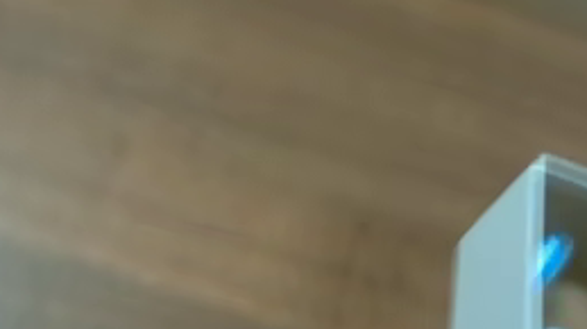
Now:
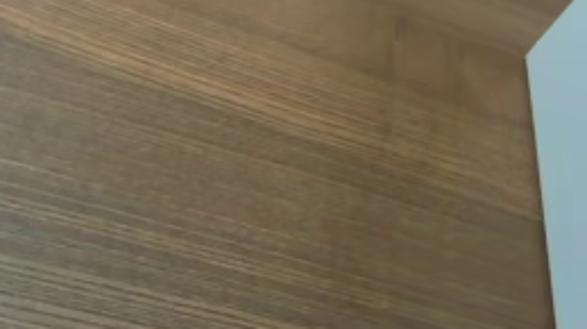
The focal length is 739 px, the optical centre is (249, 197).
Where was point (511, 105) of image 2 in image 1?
[439, 288]
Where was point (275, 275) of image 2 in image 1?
out of view
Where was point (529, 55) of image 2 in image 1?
[461, 243]
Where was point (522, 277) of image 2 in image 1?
out of view
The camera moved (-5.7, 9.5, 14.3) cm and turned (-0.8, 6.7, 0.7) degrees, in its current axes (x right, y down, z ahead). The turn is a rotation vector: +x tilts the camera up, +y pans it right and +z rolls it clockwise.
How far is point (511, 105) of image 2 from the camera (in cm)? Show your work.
Same point in image 1: (439, 288)
Lens distortion: small
Without the rotation = (439, 288) rotated by (0.8, -6.7, -0.7) degrees = (350, 274)
Shift in y = 274 - 105 = 169 px
Pixels from centre = 274 - 197 = 77 px
Depth = (focal length * move down - pixels from centre * move ahead) / shift = (739 * 9.5 - 77 * 14.3) / 169 = (7020.5 - 1101.1) / 169 = 5919.4 / 169 = 35.0 cm
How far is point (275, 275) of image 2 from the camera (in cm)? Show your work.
Same point in image 1: out of view, so can't triangulate
Depth ~ 25.3 cm
